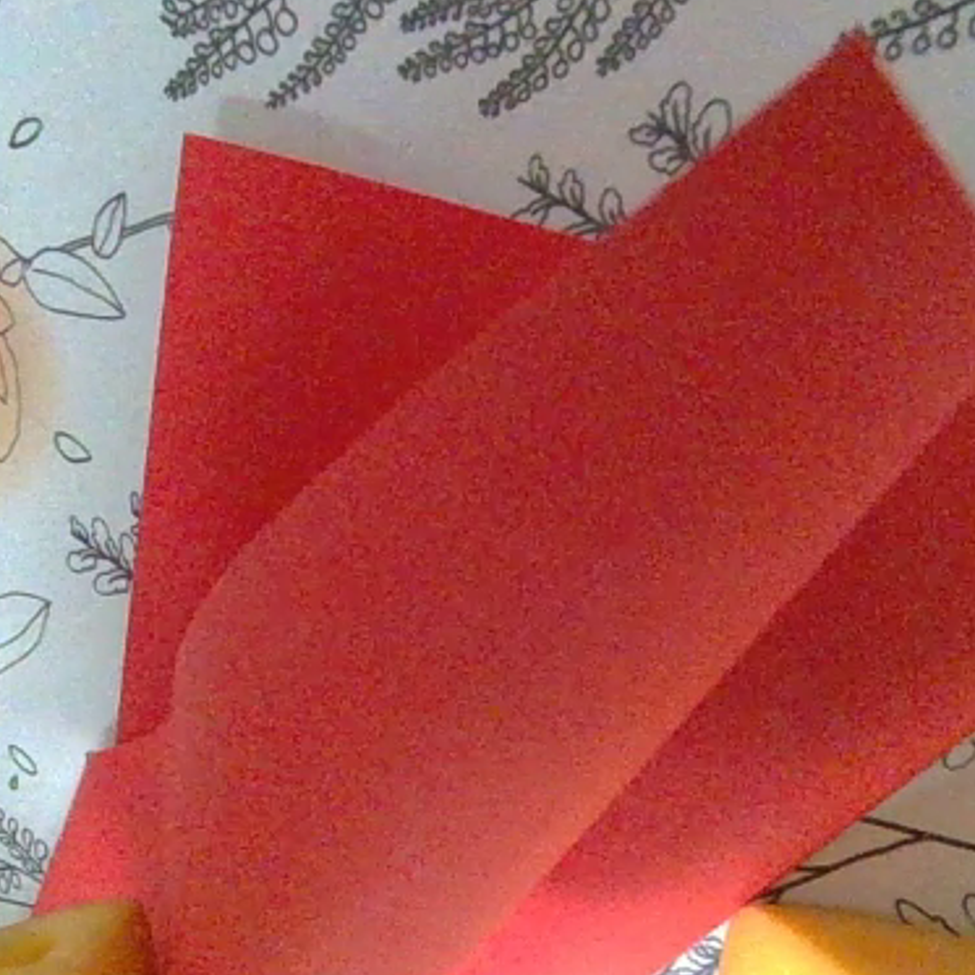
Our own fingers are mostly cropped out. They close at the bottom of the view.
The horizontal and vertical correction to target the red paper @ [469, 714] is 0 in right and 1 in up.
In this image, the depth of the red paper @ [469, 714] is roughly 3 in.
